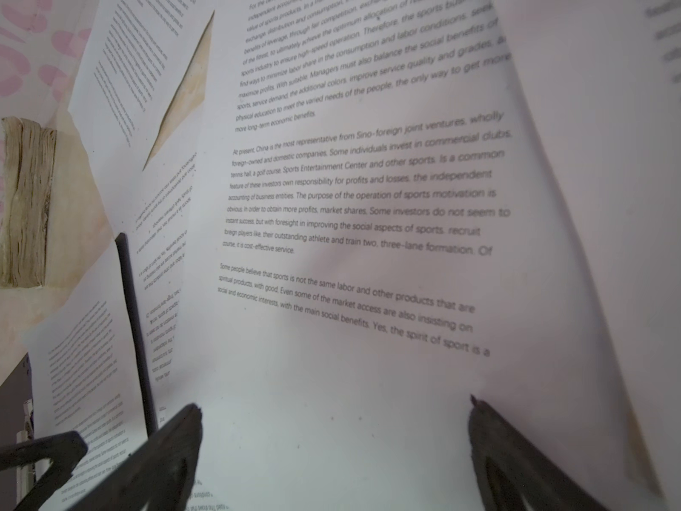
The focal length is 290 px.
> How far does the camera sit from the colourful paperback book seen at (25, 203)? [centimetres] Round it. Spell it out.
thirty-four centimetres
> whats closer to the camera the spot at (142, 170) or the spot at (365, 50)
the spot at (365, 50)
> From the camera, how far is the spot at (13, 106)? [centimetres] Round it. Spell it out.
thirty-nine centimetres
